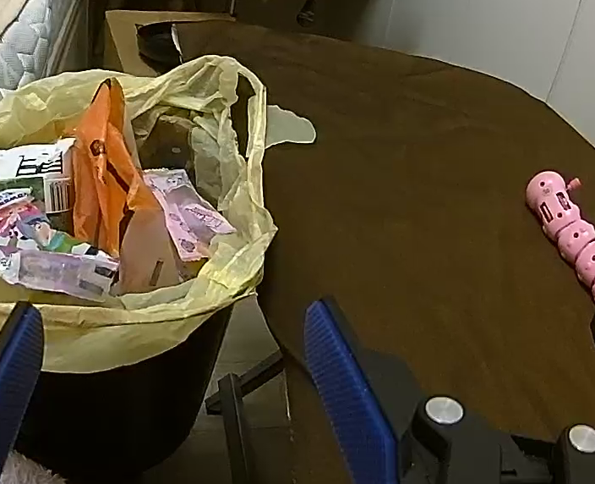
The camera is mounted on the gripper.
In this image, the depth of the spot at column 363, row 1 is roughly 165.3 cm.
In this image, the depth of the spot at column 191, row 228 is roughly 34.1 cm.
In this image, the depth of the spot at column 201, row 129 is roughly 38.8 cm.
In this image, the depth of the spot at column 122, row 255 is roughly 25.3 cm.
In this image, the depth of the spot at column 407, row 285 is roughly 29.1 cm.
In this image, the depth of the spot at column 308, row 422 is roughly 22.0 cm.
